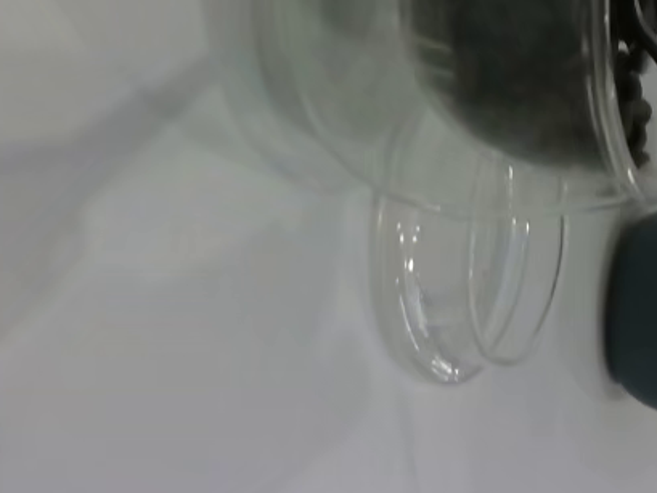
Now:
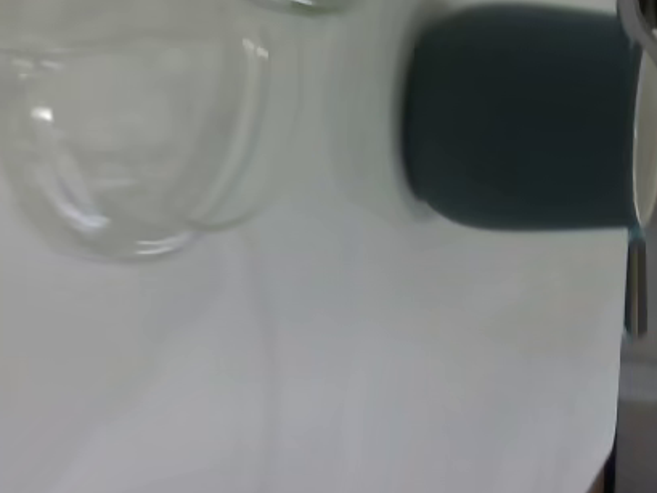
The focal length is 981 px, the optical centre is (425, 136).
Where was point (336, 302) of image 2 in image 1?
[550, 456]
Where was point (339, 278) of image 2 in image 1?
[553, 435]
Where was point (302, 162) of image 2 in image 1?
[538, 326]
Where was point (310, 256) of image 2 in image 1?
[536, 409]
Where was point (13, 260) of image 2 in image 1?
[368, 367]
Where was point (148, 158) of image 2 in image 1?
[448, 303]
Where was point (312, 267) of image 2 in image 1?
[536, 419]
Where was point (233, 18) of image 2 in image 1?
[508, 201]
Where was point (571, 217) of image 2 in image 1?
out of view
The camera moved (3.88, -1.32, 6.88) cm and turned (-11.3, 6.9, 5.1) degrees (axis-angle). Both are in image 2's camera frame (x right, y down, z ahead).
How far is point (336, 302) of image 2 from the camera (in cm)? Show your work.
In image 1: (550, 456)
Lens distortion: small
Without the rotation = (550, 456) rotated by (11.3, -6.9, -5.1) degrees = (446, 244)
Parallax in x = 446 − 336 = 110 px
Pixels from centre = 446 − 425 = 21 px
Depth = (focal length × move right − pixels from centre × move ahead) / parallax = (981 × 3.88 − 21 × 6.88) / 110 = (3806.28 − 144.48) / 110 = 3661.8 / 110 = 33.3 cm
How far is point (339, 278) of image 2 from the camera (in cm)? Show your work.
In image 1: (553, 435)
Lens distortion: small
Without the rotation = (553, 435) rotated by (11.3, -6.9, -5.1) degrees = (448, 225)
Parallax in x = 448 − 339 = 109 px
Pixels from centre = 448 − 425 = 23 px
Depth = (focal length × move right − pixels from centre × move ahead) / parallax = (981 × 3.88 − 23 × 6.88) / 109 = (3806.28 − 158.24) / 109 = 3648.04 / 109 = 33.5 cm
